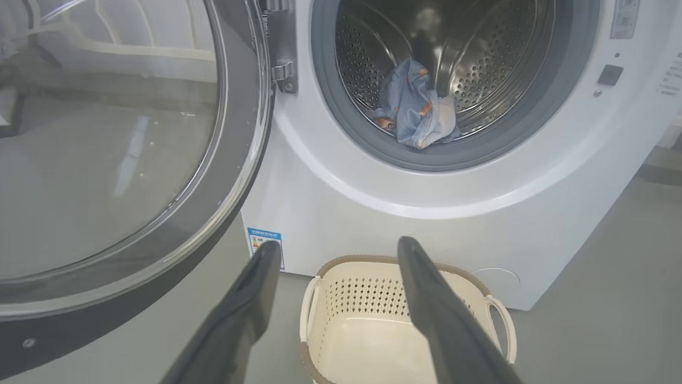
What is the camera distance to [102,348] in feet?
1.54

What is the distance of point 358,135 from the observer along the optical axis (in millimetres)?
414

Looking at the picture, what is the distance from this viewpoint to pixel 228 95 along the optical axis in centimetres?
27.7

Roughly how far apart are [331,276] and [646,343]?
60.4 cm

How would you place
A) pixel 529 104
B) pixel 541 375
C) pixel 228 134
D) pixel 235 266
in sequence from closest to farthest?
1. pixel 228 134
2. pixel 529 104
3. pixel 541 375
4. pixel 235 266

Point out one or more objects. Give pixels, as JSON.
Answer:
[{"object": "dimpled steel drum", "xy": [492, 56]}]

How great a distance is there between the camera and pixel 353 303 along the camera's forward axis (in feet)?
1.75

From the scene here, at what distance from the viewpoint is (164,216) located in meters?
0.26

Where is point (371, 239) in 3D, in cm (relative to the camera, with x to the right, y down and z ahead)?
(5.2, 8.3, 50.0)

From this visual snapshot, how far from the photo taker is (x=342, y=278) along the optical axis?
1.631 feet

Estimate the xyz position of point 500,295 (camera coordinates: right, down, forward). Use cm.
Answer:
(29.5, 19.2, 53.0)

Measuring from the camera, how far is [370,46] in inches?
22.32

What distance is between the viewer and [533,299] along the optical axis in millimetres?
521

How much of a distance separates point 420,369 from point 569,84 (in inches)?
18.33

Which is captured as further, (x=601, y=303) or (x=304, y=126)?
(x=601, y=303)

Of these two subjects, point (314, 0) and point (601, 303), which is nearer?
point (314, 0)

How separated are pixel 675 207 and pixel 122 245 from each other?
55.44 inches

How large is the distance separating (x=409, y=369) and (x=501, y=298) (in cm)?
21.6
